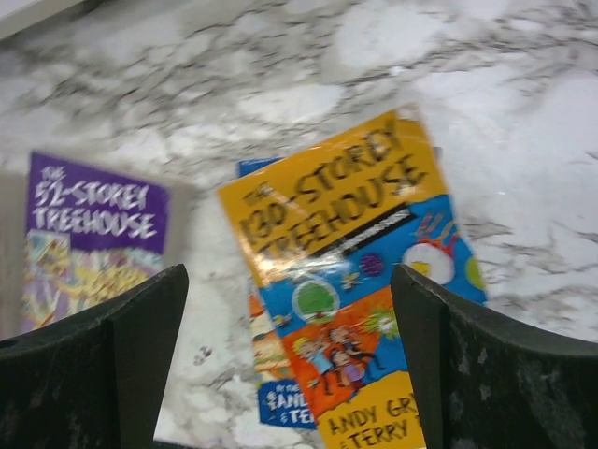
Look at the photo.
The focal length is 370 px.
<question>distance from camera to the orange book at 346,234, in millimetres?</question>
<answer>About 213 millimeters from the camera.</answer>
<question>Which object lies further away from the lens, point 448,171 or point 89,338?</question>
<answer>That's point 448,171.</answer>
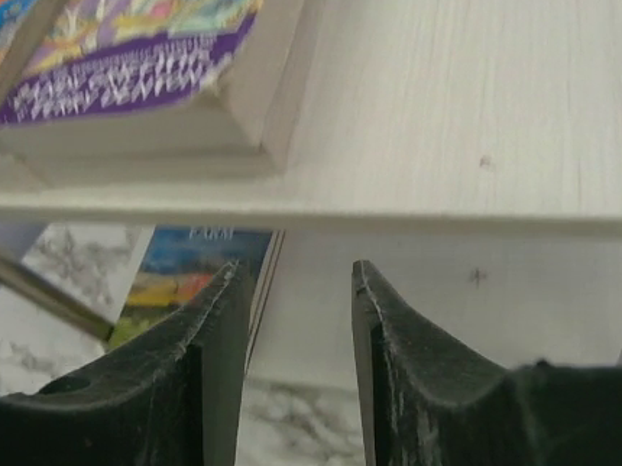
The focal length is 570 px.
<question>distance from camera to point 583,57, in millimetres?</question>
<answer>About 223 millimeters from the camera.</answer>
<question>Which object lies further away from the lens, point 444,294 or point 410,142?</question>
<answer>That's point 444,294.</answer>
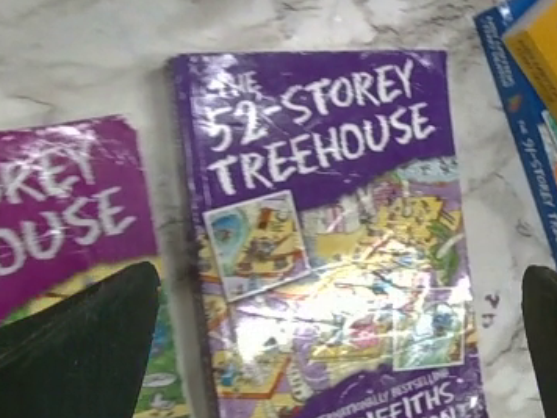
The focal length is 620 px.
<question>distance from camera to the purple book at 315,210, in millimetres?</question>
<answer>About 273 millimeters from the camera.</answer>
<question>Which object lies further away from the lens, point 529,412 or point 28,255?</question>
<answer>That's point 529,412.</answer>
